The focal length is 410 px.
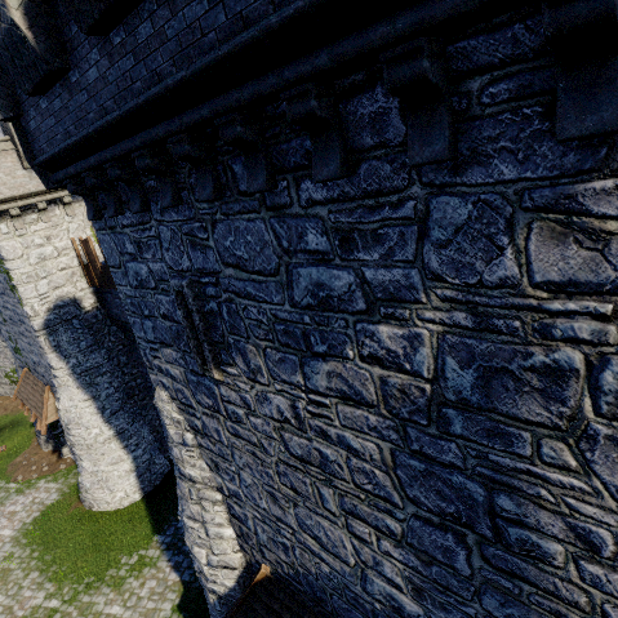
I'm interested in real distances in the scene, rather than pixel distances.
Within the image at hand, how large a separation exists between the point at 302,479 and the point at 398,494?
1.92 metres

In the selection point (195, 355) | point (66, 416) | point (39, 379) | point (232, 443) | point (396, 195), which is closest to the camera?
point (396, 195)

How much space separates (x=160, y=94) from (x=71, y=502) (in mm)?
22404

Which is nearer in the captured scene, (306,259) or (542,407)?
(542,407)

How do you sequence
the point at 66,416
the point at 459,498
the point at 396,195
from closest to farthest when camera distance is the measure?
1. the point at 396,195
2. the point at 459,498
3. the point at 66,416

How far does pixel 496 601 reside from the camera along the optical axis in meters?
5.00

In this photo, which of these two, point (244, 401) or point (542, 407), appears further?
point (244, 401)

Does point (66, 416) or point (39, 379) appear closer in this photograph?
point (66, 416)

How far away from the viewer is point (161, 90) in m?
4.21

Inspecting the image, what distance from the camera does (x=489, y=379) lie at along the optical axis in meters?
3.80

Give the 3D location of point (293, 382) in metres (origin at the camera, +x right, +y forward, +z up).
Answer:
(-0.23, 5.84, -1.00)

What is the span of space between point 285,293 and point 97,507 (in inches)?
774

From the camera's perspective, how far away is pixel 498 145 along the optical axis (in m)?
2.91

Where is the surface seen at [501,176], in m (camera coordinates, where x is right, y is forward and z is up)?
(1.39, 3.00, 0.97)

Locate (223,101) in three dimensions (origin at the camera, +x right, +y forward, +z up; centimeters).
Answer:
(-84, 386, 204)

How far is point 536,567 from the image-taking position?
4.40 metres

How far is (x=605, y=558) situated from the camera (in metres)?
3.84

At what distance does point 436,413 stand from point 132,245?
19.6 feet

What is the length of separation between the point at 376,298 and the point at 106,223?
240 inches

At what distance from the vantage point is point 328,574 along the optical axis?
7585 millimetres

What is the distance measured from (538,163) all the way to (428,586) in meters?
5.42

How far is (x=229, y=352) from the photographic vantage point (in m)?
6.71

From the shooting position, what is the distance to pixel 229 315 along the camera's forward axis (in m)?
6.24
